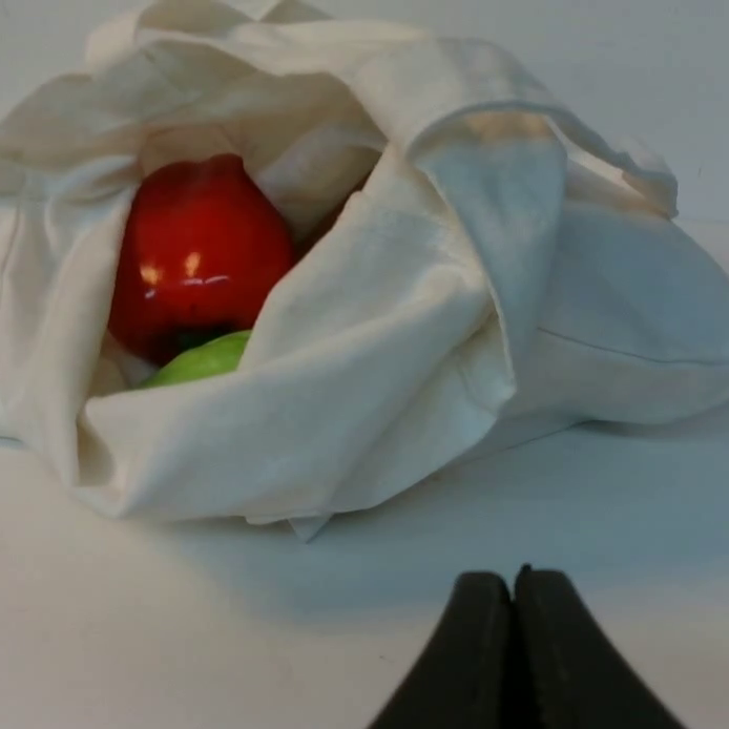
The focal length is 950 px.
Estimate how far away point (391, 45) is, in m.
0.25
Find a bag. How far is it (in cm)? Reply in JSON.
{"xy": [419, 315], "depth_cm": 23.6}
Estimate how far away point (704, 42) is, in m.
0.47
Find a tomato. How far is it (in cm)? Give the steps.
Location: (199, 253)
Opposite edges: (116, 285), (281, 217)
Apparent span = √((281 - 116)² + (285 - 217)²) = 178 px
Actual span ≈ 5.5 cm
Distance = focal length × actual span / apparent span = 950 × 5.5 / 178 = 29.4 cm
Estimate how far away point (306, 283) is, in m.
0.24
